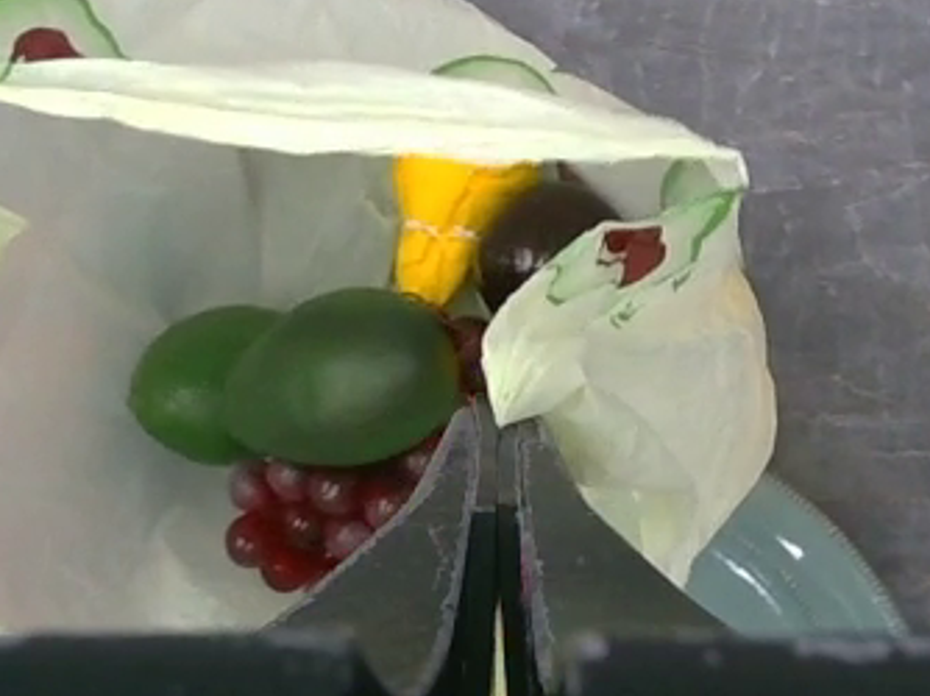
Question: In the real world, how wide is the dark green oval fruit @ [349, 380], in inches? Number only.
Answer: 2.3

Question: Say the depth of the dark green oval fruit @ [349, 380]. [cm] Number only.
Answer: 35.0

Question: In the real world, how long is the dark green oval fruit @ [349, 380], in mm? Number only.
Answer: 82

